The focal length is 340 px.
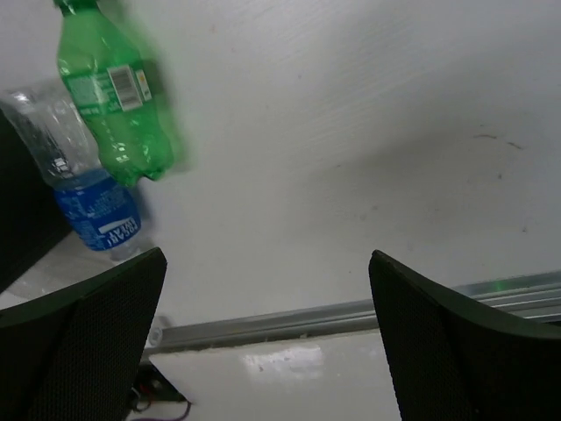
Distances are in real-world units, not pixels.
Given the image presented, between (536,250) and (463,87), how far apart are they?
0.524 ft

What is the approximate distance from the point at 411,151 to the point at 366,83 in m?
0.065

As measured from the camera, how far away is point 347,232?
1.094 feet

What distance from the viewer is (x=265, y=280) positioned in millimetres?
397

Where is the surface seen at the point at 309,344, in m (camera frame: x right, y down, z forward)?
(0.036, 0.161, 0.430)

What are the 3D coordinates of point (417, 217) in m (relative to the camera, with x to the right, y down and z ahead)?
(0.122, 0.002, 0.306)

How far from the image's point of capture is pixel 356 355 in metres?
0.419

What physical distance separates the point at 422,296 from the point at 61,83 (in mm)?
376

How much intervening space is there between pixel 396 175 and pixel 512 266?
137 millimetres

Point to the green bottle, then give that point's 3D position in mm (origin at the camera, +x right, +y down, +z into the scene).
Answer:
[118, 105], at (-127, -86, 267)

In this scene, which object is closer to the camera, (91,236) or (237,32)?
(237,32)

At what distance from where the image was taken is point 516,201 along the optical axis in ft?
0.904

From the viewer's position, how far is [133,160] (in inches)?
11.67

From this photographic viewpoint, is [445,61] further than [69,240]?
No

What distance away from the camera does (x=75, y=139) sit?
343mm

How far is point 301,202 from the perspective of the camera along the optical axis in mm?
329

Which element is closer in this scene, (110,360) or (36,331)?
(36,331)

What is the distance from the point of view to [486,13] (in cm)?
21.8
